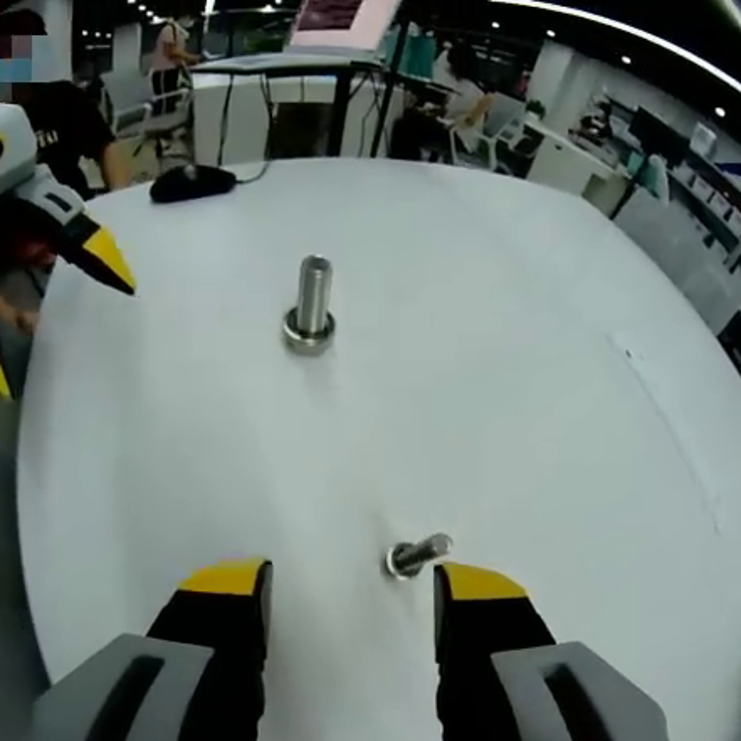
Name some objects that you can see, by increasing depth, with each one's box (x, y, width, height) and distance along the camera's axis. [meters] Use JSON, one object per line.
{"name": "silver metal bolt", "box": [385, 533, 67, 45], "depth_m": 0.161}
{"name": "silver metal bolt", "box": [282, 255, 54, 101], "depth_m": 0.230}
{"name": "black computer mouse", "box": [150, 165, 87, 38], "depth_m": 0.346}

